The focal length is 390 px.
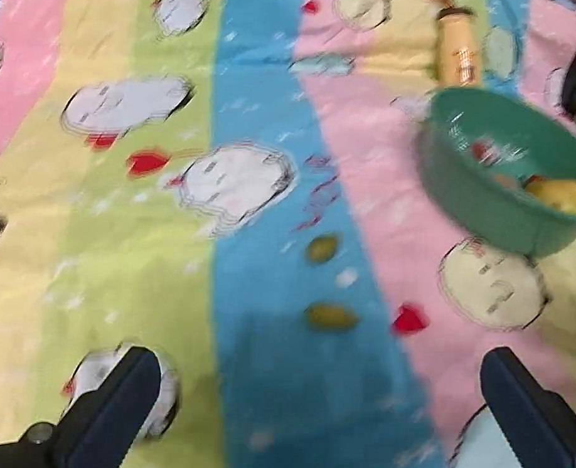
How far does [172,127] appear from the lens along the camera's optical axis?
393 millimetres

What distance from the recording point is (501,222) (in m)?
0.28

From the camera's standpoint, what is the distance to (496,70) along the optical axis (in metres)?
0.61

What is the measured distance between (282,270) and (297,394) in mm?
94

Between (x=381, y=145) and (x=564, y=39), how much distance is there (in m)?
0.56

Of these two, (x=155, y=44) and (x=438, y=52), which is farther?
(x=438, y=52)

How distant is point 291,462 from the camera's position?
0.18 metres

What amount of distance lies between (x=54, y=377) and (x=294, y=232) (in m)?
0.21

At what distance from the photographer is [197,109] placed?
0.43 m

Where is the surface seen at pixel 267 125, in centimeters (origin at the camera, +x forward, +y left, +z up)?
(41.1, 2.4, 11.9)

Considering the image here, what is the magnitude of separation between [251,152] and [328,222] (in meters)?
0.11

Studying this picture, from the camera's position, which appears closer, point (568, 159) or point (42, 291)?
point (42, 291)

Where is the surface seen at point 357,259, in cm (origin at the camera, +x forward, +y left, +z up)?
(28.7, -5.2, -1.9)

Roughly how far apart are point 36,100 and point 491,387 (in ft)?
1.86

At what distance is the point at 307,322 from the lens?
0.24 meters

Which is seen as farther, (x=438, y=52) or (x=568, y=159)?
(x=438, y=52)

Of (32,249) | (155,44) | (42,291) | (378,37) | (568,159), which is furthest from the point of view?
(378,37)

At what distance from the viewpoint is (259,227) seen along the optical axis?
0.30 m

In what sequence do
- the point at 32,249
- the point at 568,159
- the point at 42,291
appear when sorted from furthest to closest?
the point at 568,159 → the point at 32,249 → the point at 42,291

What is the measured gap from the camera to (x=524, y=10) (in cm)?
55.8

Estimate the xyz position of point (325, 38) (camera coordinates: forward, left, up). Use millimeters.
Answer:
(532, -52, 299)

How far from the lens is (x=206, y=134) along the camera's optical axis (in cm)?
38.8

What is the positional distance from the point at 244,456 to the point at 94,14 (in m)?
0.58
